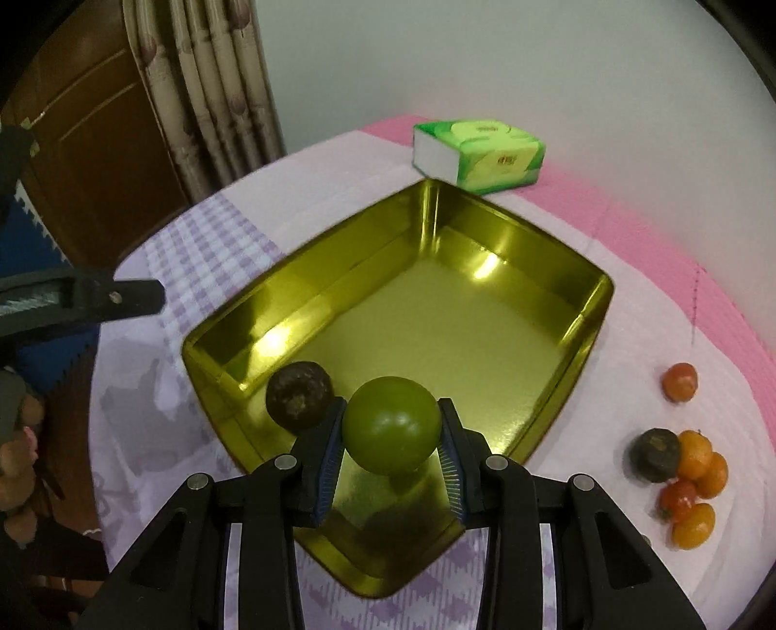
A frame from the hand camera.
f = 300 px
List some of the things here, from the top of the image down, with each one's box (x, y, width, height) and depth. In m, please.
- green tissue pack: [413, 119, 133, 76]; 0.257 m
- gold metal tray: [183, 180, 431, 417]; 0.225 m
- dark green round fruit: [266, 361, 68, 74]; 0.153 m

